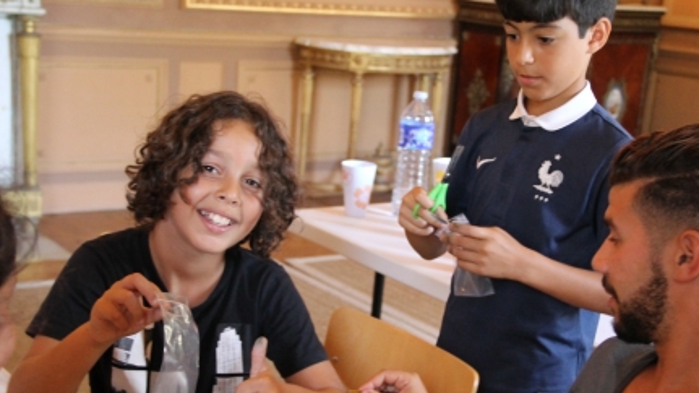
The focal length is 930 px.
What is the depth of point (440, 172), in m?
2.750
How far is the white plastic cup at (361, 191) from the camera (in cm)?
268.4
